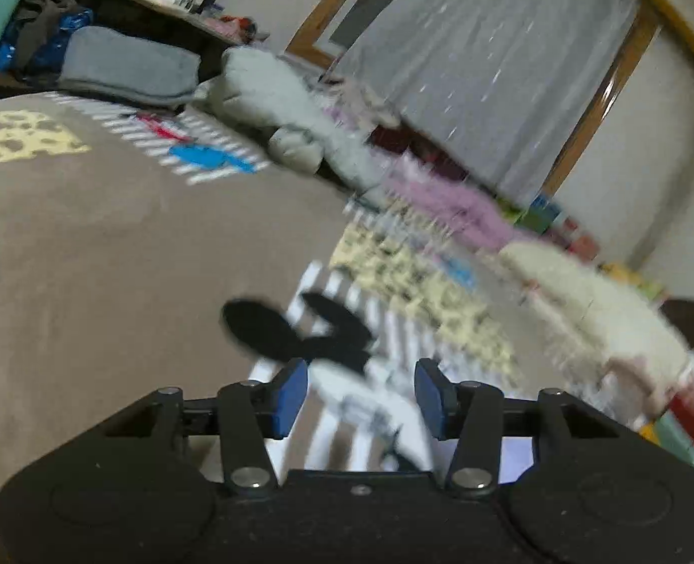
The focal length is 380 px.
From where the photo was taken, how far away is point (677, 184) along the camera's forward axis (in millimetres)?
1494

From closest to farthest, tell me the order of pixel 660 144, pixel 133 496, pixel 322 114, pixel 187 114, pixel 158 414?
pixel 133 496
pixel 158 414
pixel 187 114
pixel 322 114
pixel 660 144

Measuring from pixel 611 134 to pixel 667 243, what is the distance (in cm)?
68.7

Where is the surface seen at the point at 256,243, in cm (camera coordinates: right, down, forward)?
(-8.5, -3.7, 34.5)

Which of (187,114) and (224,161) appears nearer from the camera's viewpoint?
(224,161)

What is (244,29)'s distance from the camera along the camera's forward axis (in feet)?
4.609

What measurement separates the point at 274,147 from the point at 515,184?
131.4cm

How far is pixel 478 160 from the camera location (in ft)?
5.191

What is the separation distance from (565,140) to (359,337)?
1.749 m

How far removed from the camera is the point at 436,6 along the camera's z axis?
1.332m

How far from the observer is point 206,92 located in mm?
775

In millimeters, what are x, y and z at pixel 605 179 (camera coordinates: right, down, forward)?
(1354, -540, 1569)

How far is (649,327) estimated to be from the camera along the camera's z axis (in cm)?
91.5

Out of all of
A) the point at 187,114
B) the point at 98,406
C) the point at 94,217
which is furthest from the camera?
the point at 187,114

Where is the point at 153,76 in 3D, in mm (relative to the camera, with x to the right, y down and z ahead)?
(-318, -331, 481)

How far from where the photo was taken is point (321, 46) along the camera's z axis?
5.103ft

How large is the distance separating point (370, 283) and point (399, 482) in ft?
1.210

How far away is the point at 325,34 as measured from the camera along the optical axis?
1.537m

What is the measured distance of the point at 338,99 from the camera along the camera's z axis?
1.299 metres

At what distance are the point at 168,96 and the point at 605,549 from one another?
2.214 ft

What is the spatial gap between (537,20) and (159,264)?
192.7cm

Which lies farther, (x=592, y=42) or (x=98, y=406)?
(x=592, y=42)

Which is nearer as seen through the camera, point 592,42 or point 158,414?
point 158,414
